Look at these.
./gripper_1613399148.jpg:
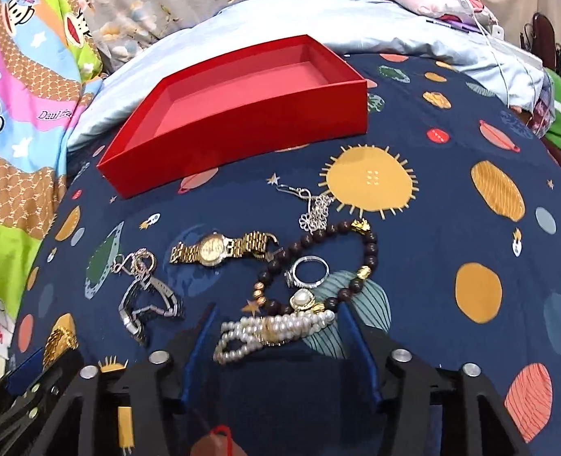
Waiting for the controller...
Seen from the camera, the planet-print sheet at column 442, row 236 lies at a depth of 13.0 cm.
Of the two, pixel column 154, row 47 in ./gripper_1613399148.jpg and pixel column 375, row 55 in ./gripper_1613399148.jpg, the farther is pixel column 154, row 47 in ./gripper_1613399148.jpg.
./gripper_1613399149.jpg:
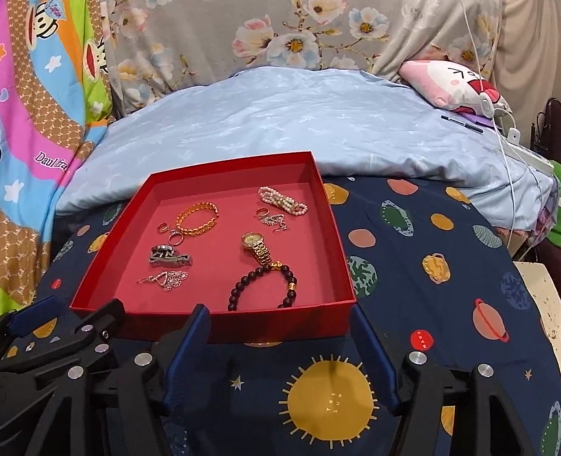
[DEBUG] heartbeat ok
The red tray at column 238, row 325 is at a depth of 16.3 cm.
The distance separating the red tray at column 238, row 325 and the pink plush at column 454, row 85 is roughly 95.2 cm.
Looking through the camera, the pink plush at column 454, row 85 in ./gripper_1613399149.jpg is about 60.9 cm away.
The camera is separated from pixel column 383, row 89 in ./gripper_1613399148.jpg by 24.4 cm.
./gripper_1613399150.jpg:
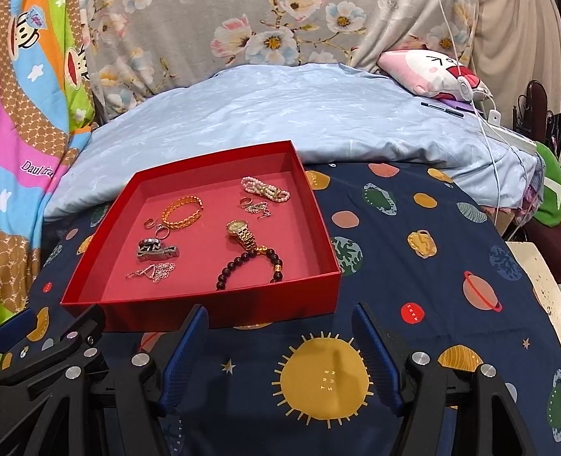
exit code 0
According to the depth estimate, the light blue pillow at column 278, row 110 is 53.1 cm from the camera.
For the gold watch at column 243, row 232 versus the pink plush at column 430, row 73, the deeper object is the pink plush.
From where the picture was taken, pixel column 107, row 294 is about 22.2 cm away.
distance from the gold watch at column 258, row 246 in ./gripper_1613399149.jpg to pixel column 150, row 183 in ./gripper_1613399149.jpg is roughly 20.9 cm
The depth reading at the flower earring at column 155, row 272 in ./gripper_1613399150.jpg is 24.0 cm.
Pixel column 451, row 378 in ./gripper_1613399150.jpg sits 5.9 cm from the camera.
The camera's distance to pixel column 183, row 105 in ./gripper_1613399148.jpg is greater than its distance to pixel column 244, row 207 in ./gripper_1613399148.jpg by 15.6 cm.
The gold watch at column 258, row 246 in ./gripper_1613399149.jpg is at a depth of 24.8 cm.
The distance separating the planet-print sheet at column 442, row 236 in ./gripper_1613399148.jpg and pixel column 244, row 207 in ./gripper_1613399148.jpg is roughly 13.2 cm.
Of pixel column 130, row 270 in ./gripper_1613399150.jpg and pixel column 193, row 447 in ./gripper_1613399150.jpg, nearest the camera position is pixel column 193, row 447 in ./gripper_1613399150.jpg.
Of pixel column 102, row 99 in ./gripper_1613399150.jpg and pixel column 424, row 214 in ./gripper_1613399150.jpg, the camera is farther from pixel column 102, row 99 in ./gripper_1613399150.jpg.
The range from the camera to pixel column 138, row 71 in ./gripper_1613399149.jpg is 84.6 cm.
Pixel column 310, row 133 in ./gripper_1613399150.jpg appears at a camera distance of 40.2 cm.
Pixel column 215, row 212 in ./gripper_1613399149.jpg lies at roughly 32.4 cm from the camera.
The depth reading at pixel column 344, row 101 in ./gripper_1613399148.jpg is 17.0 cm.
